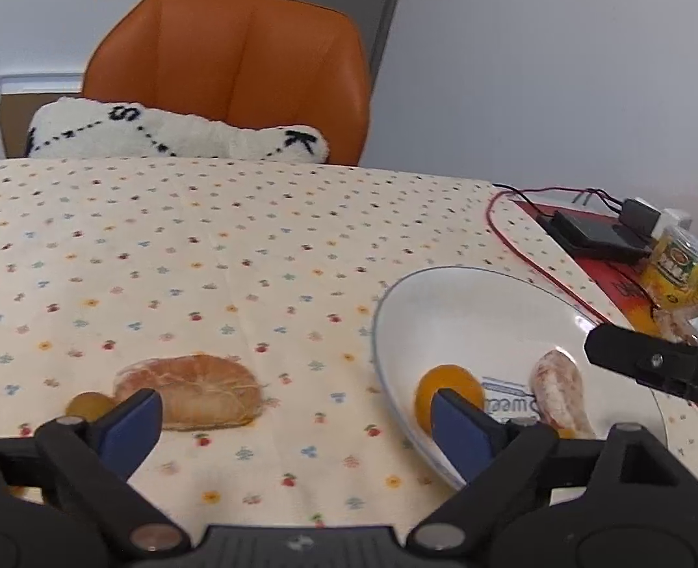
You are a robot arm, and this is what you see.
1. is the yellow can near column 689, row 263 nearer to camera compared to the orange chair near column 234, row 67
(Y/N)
Y
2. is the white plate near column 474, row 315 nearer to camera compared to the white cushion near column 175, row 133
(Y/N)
Y
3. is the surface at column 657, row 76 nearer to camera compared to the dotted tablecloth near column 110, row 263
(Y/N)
N
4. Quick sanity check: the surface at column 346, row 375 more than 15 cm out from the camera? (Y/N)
Y
